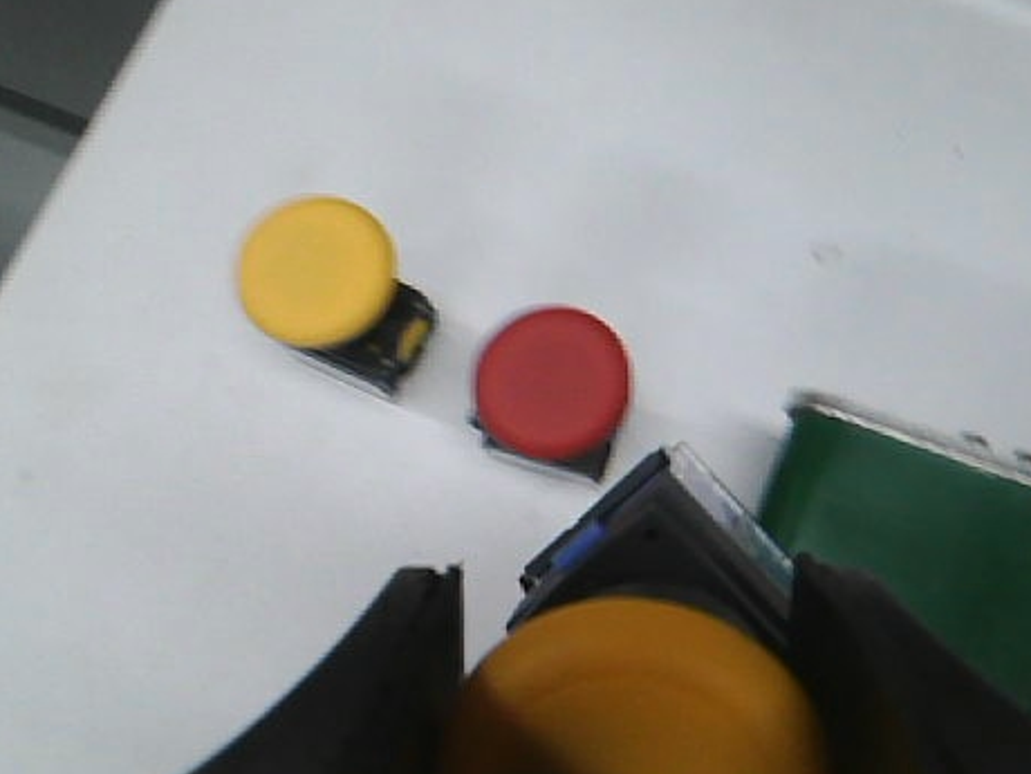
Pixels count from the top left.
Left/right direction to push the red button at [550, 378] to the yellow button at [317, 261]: left.
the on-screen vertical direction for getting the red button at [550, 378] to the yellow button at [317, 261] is up
